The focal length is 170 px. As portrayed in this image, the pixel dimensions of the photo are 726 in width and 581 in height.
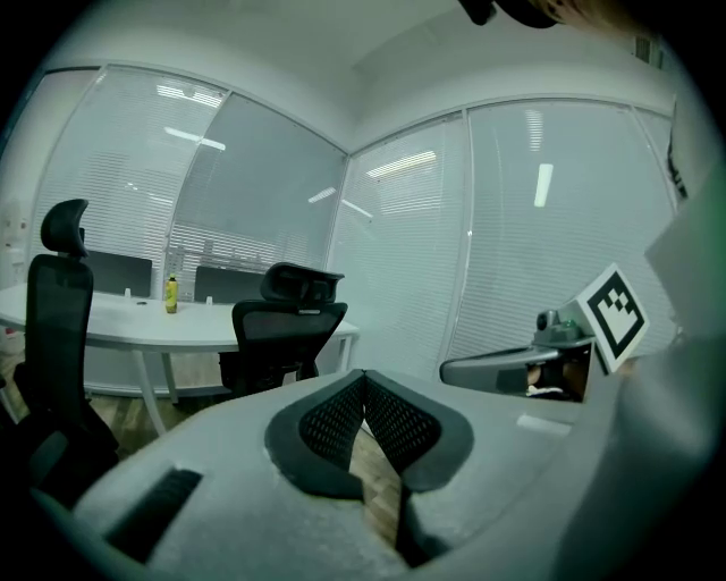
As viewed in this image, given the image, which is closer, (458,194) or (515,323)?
(515,323)

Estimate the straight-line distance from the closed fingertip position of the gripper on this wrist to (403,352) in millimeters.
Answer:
969

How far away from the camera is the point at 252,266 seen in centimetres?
114.6

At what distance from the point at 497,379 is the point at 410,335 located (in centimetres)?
92.7

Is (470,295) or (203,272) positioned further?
(203,272)

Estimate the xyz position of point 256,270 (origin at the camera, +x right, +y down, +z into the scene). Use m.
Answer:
(-0.805, -0.128, 1.176)

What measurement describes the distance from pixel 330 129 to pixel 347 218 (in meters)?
1.000

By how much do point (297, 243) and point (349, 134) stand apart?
1389 millimetres

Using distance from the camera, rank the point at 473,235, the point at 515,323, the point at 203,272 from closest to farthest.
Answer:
the point at 515,323
the point at 473,235
the point at 203,272

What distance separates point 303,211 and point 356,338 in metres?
1.149

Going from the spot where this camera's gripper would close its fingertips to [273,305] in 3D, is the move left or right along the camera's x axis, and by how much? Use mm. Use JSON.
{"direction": "left", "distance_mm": 322}

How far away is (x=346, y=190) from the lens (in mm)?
1535

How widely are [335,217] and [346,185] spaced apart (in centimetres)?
34.5

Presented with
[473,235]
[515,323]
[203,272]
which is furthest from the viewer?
[203,272]

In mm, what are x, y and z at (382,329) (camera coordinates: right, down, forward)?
(129, 277, 1101)

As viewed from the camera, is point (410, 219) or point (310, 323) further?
point (410, 219)

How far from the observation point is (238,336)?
1.829 ft

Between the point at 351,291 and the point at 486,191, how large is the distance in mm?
1114

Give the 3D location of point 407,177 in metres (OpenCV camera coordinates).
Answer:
(0.320, -0.789, 1.084)

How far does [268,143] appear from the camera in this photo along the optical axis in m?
1.019

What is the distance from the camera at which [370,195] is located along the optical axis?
4.301 ft

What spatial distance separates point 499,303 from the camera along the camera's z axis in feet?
2.231

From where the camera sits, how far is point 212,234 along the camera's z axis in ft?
2.978

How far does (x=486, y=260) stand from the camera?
2.426ft

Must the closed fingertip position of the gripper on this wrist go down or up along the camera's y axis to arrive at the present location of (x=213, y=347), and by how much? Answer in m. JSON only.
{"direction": "down", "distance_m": 0.202}

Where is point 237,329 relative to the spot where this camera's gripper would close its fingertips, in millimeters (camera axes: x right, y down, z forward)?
(-470, 102, 430)

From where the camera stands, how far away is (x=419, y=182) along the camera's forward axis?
102.4cm
